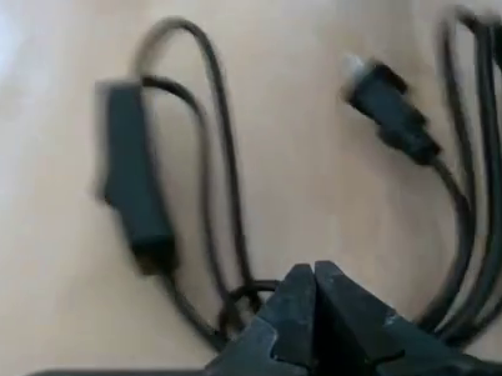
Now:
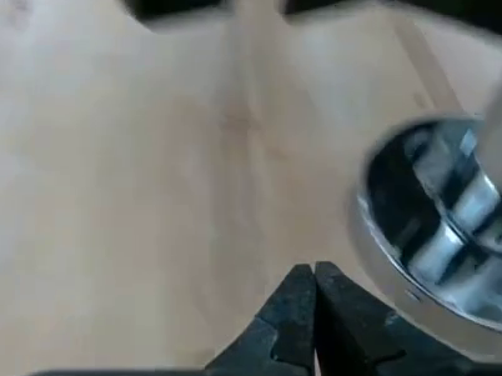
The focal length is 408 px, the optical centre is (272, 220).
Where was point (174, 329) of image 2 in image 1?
hidden
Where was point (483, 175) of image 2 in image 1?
moved
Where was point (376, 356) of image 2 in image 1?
on the gripper
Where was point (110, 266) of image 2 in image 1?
[277, 216]
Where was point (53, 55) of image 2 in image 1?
out of view
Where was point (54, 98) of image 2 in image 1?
[207, 28]
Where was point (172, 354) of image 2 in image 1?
hidden
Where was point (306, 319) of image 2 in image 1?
on the gripper
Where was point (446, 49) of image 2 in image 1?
out of view
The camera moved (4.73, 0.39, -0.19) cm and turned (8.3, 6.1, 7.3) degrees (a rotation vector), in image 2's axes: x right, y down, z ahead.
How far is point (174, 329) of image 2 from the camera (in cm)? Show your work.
Match in image 1: hidden, so can't triangulate
Depth: about 13.7 cm
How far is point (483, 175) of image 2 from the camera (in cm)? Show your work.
Match in image 1: it moved, so can't triangulate
Depth: about 14.2 cm
